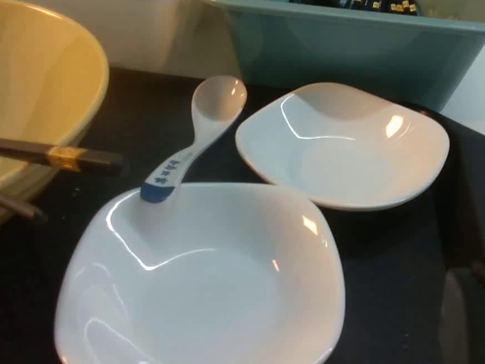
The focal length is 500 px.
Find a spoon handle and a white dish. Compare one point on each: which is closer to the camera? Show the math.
Spoon handle: pixel (165, 179), depth ≈ 27.8 cm
White dish: pixel (333, 142), depth ≈ 37.0 cm
Comparison: 27.8 < 37.0
Closer to the camera: spoon handle
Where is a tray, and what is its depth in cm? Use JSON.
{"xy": [456, 228], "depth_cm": 30.0}
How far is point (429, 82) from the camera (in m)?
0.399
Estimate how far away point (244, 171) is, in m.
0.345
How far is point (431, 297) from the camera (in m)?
0.274
